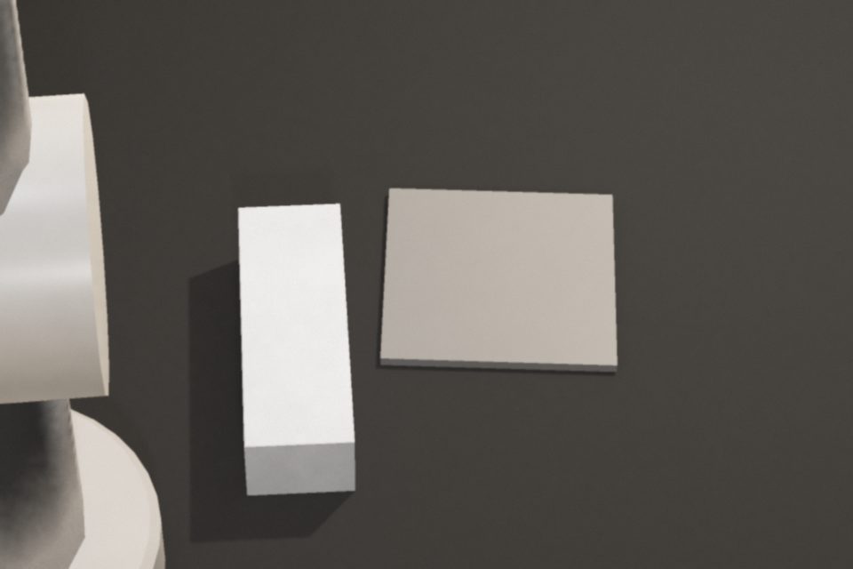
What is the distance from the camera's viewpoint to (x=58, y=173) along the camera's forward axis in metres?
0.863

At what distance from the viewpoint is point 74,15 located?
4.193 feet

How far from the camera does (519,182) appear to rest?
120.5cm

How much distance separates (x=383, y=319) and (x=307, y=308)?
0.047 meters

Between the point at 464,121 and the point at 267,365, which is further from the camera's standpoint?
the point at 464,121

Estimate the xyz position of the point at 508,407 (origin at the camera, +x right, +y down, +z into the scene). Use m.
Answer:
(0.035, 0.053, 1.114)

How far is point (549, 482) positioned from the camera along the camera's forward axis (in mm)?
1087

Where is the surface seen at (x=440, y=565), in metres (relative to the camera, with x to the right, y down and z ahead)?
(0.006, 0.115, 1.058)

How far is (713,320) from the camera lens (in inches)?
45.24

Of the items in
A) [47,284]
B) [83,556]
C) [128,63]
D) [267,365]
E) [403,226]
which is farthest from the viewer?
[128,63]

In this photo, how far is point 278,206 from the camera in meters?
1.146

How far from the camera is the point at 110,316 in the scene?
1.146 metres

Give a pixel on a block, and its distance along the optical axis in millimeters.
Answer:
(295, 351), 1090 millimeters

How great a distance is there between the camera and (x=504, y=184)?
1204 millimetres

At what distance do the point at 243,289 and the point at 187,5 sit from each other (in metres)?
0.225

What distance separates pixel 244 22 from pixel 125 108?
0.268 feet

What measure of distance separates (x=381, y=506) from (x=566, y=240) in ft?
0.557

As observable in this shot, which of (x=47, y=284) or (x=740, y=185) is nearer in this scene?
(x=47, y=284)
